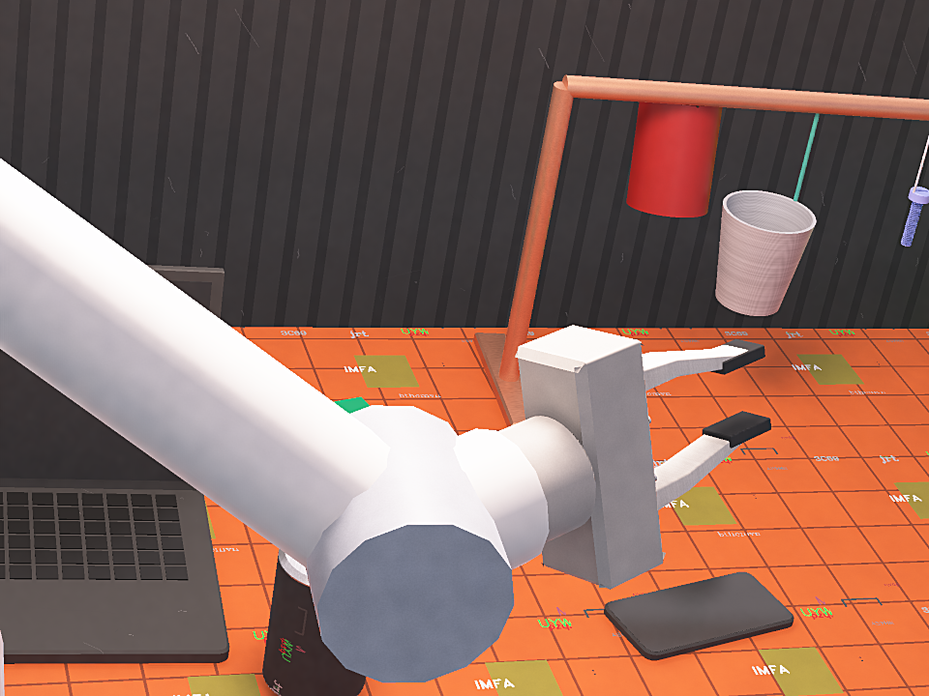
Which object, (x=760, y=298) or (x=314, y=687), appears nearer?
(x=314, y=687)

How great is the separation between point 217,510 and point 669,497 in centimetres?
58.8

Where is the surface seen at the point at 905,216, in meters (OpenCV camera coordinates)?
(0.510, -0.153, 2.493)

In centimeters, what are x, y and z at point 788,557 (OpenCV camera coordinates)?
(26.7, 17.3, 177.5)

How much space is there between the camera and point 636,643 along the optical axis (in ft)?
5.345

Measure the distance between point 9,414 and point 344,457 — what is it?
64.6 centimetres

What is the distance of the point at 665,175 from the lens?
1.853 metres

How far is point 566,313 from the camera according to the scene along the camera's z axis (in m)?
2.438

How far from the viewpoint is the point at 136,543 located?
162.9 cm

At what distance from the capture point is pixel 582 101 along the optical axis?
90.59 inches

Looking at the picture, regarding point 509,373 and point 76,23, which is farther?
point 76,23

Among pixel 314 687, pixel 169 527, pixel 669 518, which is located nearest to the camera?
pixel 314 687

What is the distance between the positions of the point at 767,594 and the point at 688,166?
381 millimetres

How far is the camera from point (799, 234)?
1846 mm

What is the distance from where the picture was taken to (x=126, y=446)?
167.5cm

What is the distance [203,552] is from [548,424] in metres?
0.557

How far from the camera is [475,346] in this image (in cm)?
199.7

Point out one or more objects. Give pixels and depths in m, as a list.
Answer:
- cup (760, 249): 1.850 m
- mug (674, 159): 1.847 m
